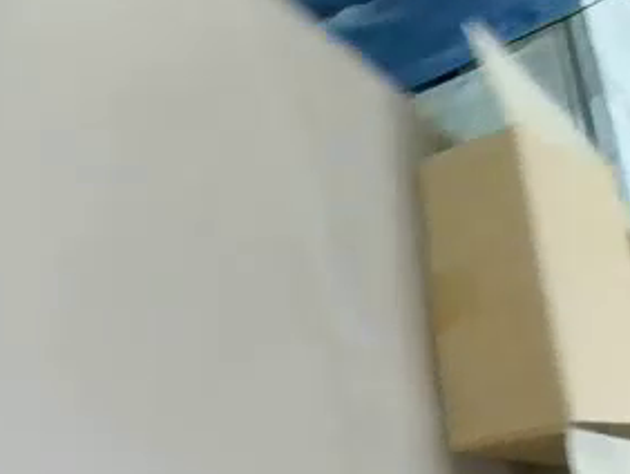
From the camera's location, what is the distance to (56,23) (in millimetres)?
424

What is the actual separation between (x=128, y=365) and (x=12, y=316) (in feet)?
0.22

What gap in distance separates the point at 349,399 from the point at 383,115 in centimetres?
26.4

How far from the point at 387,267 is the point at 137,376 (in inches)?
10.18

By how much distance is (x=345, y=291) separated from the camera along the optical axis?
0.55 m

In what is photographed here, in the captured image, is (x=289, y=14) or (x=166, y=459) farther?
(x=289, y=14)

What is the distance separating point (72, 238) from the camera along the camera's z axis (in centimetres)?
38.7

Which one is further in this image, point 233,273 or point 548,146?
point 548,146

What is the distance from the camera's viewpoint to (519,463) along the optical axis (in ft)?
2.16

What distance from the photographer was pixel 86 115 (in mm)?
420

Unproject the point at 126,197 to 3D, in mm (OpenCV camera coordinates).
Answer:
(-101, -21, 422)

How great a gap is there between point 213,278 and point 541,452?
31.4cm

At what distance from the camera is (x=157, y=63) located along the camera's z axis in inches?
18.75

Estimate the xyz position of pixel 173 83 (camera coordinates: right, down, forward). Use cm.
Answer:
(-8.8, -9.2, 48.1)

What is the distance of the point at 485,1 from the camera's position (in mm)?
1219

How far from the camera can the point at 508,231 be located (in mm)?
602

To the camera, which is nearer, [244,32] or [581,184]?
[244,32]

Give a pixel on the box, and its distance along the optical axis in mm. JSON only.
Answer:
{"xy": [537, 294], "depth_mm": 568}
